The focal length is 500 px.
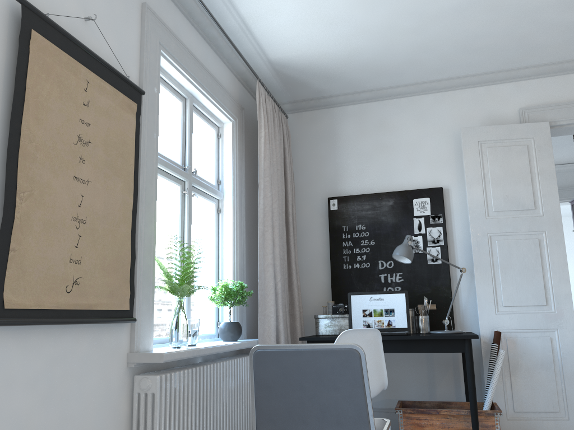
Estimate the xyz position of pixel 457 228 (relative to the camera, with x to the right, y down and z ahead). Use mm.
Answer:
(1366, 37, 3991)

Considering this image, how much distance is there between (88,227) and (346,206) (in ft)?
8.48

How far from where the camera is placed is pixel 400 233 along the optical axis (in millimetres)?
4055

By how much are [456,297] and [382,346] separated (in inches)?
51.1

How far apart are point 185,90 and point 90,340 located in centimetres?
176

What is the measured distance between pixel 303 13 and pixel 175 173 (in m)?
1.33

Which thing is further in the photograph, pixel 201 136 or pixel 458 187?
pixel 458 187

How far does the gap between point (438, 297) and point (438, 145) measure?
1260 millimetres

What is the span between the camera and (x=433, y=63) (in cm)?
388

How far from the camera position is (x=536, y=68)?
13.0 ft

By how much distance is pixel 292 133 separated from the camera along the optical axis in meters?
4.55

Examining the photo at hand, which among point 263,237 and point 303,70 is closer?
point 263,237

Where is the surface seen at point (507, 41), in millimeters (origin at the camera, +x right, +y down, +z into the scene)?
(1595, -1321, 3594)

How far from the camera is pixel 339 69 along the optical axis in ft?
12.9

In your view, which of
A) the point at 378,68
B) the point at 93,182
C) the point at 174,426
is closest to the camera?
the point at 93,182

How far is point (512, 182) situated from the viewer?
12.5 ft

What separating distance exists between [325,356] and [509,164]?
2792mm

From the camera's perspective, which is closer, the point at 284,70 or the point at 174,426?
the point at 174,426

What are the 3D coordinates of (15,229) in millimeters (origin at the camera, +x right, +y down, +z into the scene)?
(-901, 17, 1649)

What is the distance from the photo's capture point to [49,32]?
1861 mm

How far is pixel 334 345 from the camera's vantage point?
1.73 meters

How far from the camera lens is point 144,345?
2.36m

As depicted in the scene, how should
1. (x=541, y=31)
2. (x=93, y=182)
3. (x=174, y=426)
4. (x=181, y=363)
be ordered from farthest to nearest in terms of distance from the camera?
1. (x=541, y=31)
2. (x=181, y=363)
3. (x=174, y=426)
4. (x=93, y=182)
